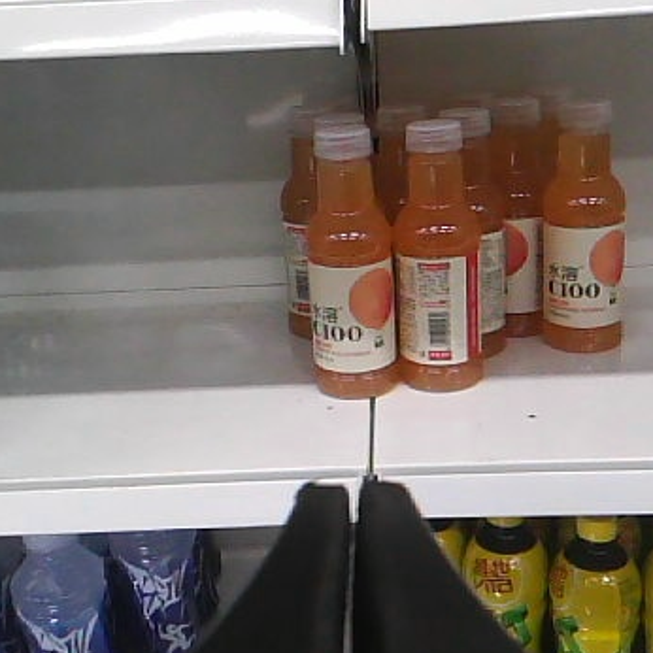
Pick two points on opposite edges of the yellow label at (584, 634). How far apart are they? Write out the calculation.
True size ≈ 5.6 cm
Edges: (556, 633), (633, 638)
Size in the image = √((633 - 556)² + (638 - 633)²) = 77 px
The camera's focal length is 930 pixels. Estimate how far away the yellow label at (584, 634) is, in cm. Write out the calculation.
Depth = focal length × true size / size in the image = 930 × 5.6 / 77 = 67.6 cm
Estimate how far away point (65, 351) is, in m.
0.816
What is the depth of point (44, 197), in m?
0.892
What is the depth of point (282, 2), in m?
0.489
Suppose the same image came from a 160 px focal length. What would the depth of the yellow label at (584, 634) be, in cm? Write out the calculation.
Depth = focal length × true size / size in the image = 160 × 5.6 / 77 = 11.6 cm
